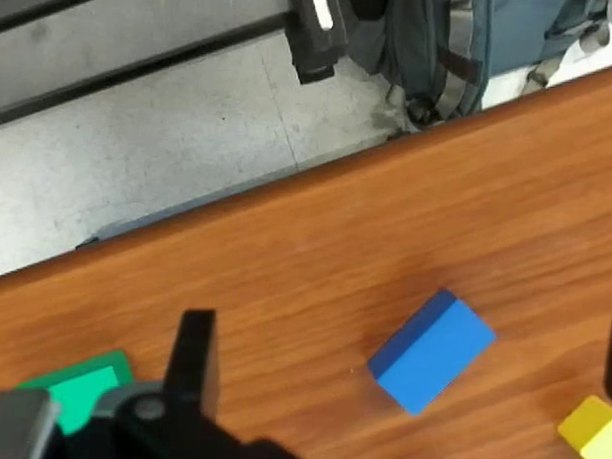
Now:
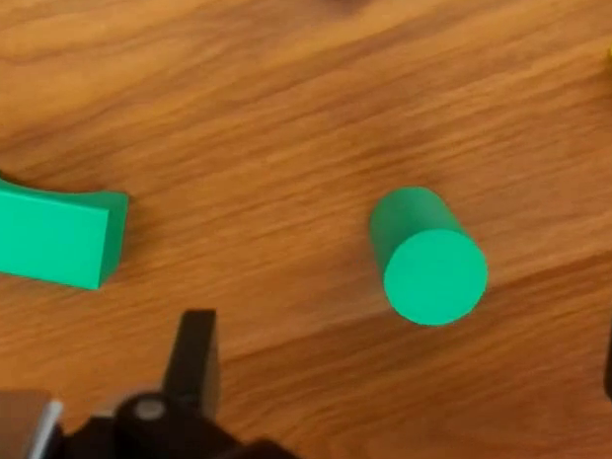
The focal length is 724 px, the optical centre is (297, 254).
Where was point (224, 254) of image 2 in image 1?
out of view
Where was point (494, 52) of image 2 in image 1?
[485, 430]
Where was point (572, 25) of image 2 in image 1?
[531, 414]
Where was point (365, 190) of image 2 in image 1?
out of view
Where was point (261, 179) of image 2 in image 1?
out of view
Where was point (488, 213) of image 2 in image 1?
out of view
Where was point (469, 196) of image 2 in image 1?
out of view
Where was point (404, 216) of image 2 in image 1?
out of view
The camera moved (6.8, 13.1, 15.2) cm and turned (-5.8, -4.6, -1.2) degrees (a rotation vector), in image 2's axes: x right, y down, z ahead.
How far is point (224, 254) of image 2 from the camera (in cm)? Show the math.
Match in image 1: out of view, so can't triangulate
Estimated depth ~ 27.5 cm
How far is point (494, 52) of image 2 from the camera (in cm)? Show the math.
Match in image 1: (485, 430)
Lens distortion: small
With the camera's turn undone = (485, 430) rotated by (5.8, 4.6, 1.2) degrees = (541, 362)
Parallax in y = 362 - 52 = 310 px
Pixels from centre = 362 - 254 = 108 px
Depth = (focal length * move down - pixels from centre * move ahead) / parallax = (724 * 13.1 - 108 * 15.2) / 310 = (9484.4 - 1641.6) / 310 = 7842.8 / 310 = 25.3 cm
